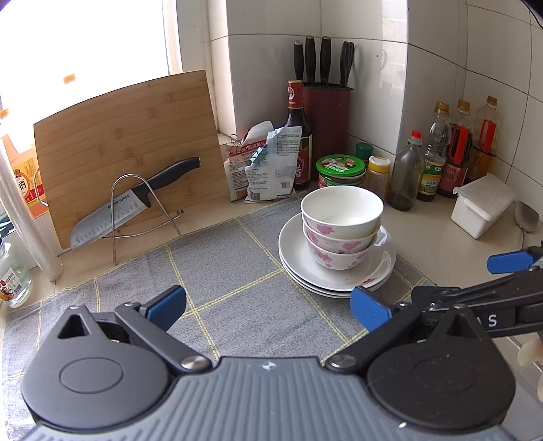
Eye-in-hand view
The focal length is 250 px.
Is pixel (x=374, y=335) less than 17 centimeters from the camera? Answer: Yes.
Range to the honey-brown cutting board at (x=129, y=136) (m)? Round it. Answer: 0.38 meters.
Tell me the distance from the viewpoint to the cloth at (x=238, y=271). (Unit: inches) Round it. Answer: 15 inches.
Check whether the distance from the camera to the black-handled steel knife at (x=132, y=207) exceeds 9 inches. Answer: Yes.
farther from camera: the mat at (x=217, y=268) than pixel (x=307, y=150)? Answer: No.
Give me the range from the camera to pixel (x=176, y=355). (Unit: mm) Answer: 60 millimeters.
